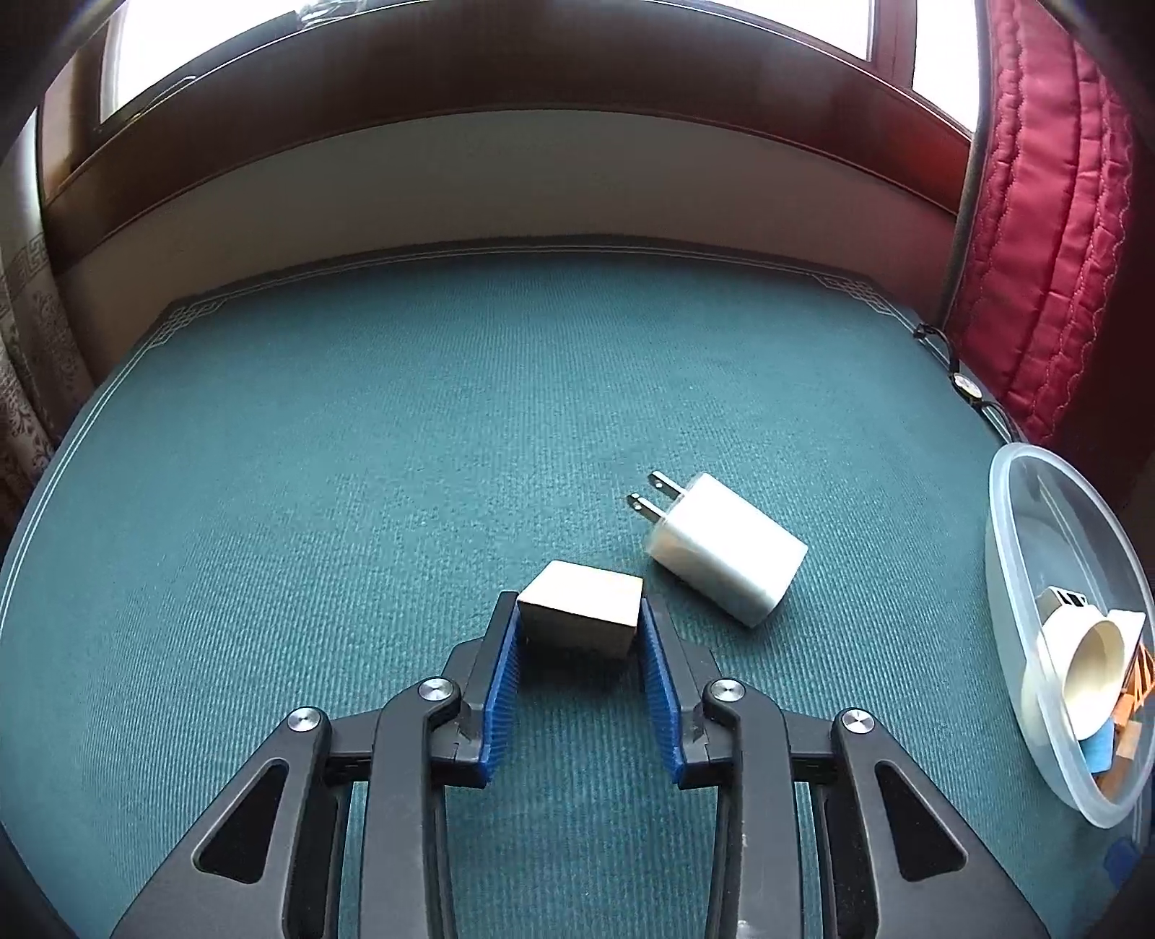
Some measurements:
pos of the white plug charger relative to cam, x forward, y left, z up, in inches

4.9, -1.7, -0.7

